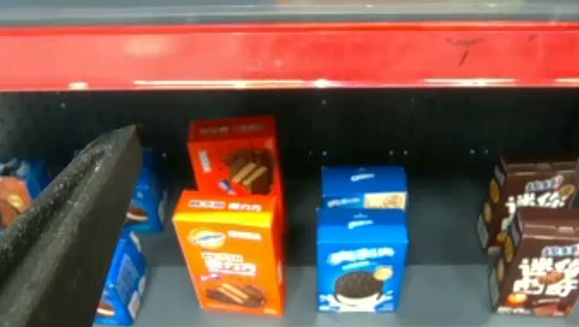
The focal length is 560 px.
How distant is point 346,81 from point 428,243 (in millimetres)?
415

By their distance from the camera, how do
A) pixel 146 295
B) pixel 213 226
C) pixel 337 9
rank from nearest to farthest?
pixel 337 9 < pixel 213 226 < pixel 146 295

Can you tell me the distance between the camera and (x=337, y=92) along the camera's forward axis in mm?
763

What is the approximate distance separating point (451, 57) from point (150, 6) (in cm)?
19.5

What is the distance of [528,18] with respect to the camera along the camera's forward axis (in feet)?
1.163

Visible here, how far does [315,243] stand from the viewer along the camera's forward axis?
0.737m

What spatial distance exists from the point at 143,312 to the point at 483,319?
401 mm

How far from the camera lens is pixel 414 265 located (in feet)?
2.325

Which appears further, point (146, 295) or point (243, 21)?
point (146, 295)

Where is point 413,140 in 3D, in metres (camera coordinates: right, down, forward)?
(0.176, -0.033, 0.815)

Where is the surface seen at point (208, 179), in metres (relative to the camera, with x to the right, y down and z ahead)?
(-0.095, 0.020, 0.681)

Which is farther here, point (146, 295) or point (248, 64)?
point (146, 295)

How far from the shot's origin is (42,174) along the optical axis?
73.3cm

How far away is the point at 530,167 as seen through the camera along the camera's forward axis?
62.9cm

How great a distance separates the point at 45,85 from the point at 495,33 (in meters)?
0.294

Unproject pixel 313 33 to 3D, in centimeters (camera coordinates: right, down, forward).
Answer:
(1.5, -8.0, 35.9)

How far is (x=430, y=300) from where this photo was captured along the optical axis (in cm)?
67.5

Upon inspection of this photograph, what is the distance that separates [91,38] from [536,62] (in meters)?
0.283

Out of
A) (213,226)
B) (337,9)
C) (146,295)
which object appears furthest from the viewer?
(146,295)

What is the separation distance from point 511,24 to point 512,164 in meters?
0.313

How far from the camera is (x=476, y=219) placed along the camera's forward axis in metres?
0.754

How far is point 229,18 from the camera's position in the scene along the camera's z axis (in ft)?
1.195

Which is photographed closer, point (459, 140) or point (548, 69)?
point (548, 69)
